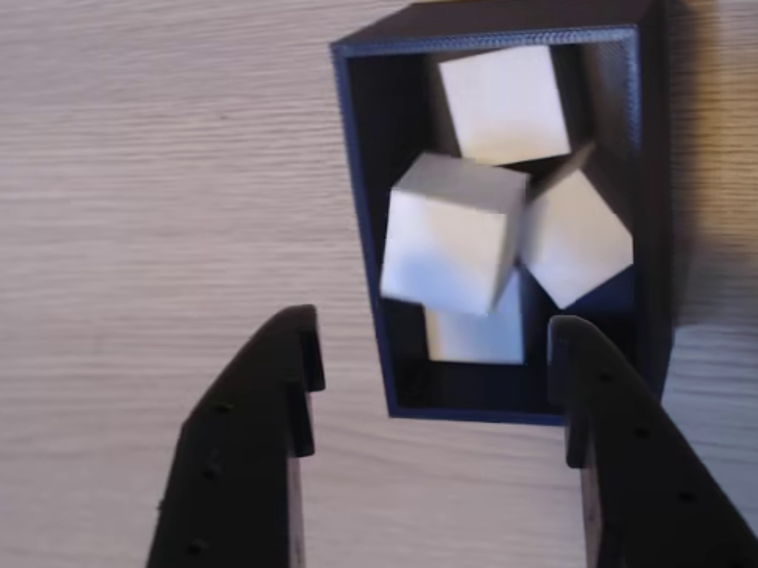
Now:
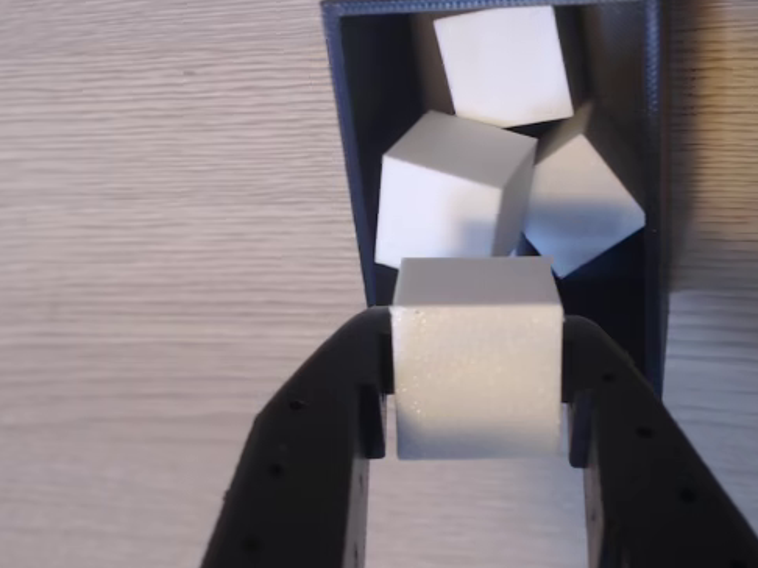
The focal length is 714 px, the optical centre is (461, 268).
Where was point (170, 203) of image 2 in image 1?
[208, 241]
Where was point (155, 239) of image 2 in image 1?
[194, 274]
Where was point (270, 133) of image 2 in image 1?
[299, 177]
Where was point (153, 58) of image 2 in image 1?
[194, 106]
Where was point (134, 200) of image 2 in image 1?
[176, 237]
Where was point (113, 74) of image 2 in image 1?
[157, 119]
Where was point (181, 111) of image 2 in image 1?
[219, 155]
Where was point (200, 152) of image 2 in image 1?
[236, 193]
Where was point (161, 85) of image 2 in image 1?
[201, 130]
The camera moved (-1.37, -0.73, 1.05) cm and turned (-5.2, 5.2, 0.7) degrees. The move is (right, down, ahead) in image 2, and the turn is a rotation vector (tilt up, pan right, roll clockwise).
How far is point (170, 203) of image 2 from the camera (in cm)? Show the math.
In image 1: (208, 241)
Lens distortion: too large to triangulate
Depth ≈ 18.3 cm
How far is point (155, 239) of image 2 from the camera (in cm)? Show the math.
In image 1: (194, 274)
Lens distortion: too large to triangulate
Depth ≈ 18.8 cm
